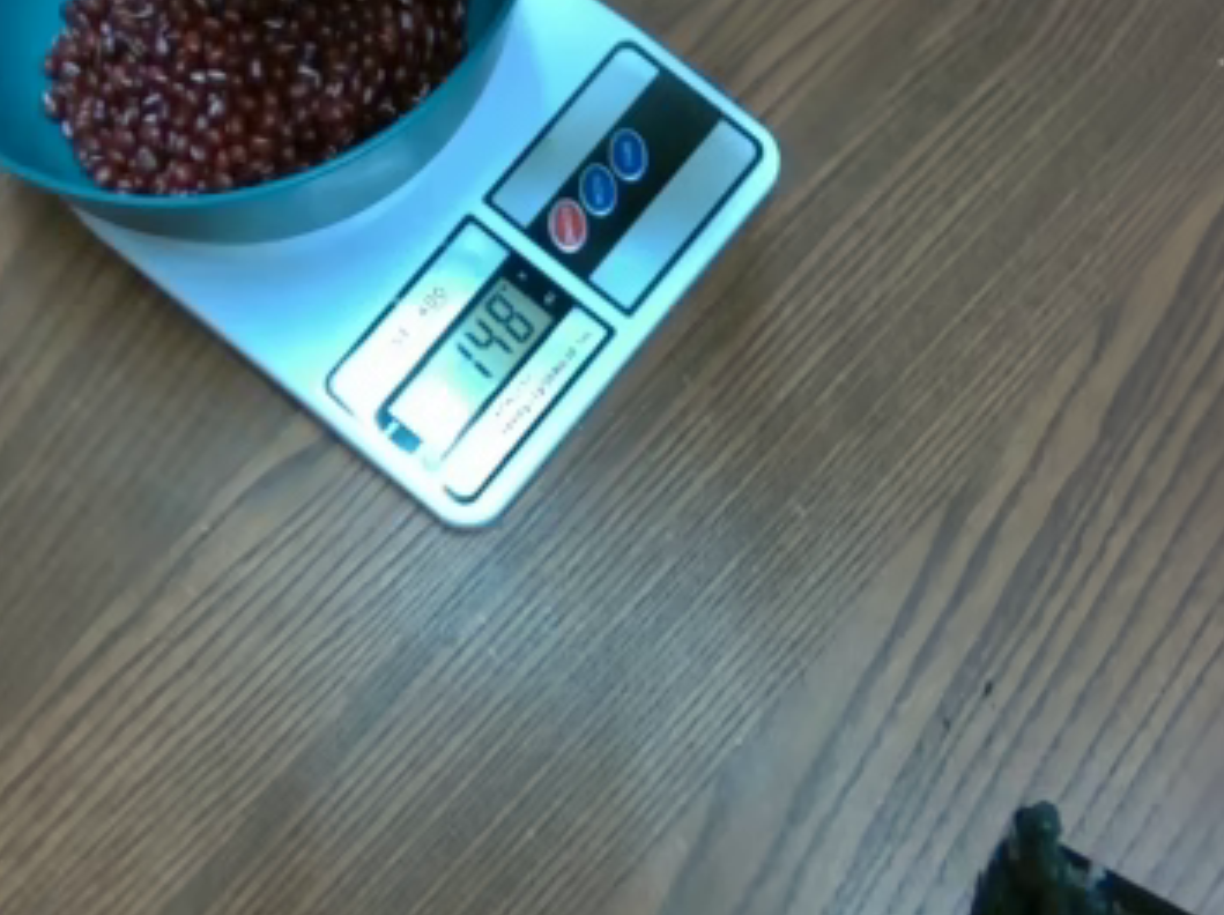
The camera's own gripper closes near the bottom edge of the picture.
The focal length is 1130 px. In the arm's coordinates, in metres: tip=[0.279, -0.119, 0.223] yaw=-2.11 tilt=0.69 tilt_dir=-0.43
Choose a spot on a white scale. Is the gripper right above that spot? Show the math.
White scale: at (452, 317)
Spot straight below the gripper: (519, 791)
Offset right in the image ≈ -0.019 m
Offset up in the image ≈ 0.133 m
Image right, in the arm's axes = (cos(yaw), sin(yaw)) = (cos(-2.11), sin(-2.11)) = (-0.513, -0.858)
Image up, in the arm's axes = (-sin(yaw), cos(yaw)) = (0.858, -0.513)
Move = offset right × image right + offset up × image up = -0.019 × (-0.513, -0.858) + 0.133 × (0.858, -0.513) = (0.124, -0.052) m
New position = tip + move = (0.279, -0.119) + (0.124, -0.052) = (0.403, -0.171) m
Length of the move = √(0.124² + (-0.052)²) = 0.134 m
Lined up (within 0.02 m)? 0.134 ≥ 0.02, so no
